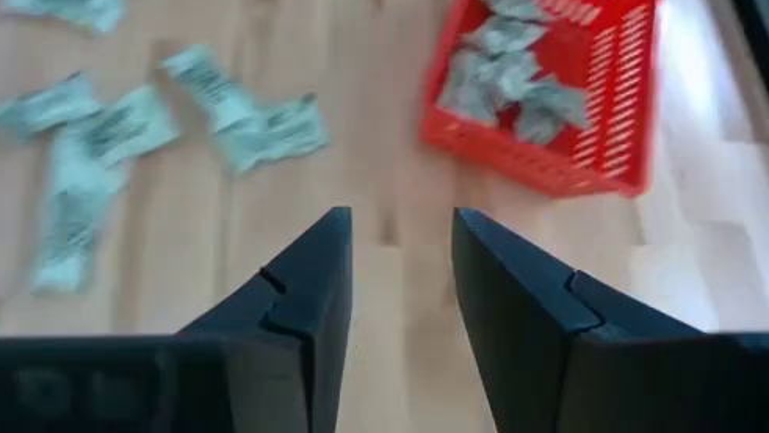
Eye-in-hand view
1. What distance along the pointing axis separates the jaws from the red basket located at (555, 55) in cm? Leave out the unit.
22.8
2. distance left right from fingers to the red basket located at (555, 55) in cm? Leave out the unit. Positive means right.
+11.0
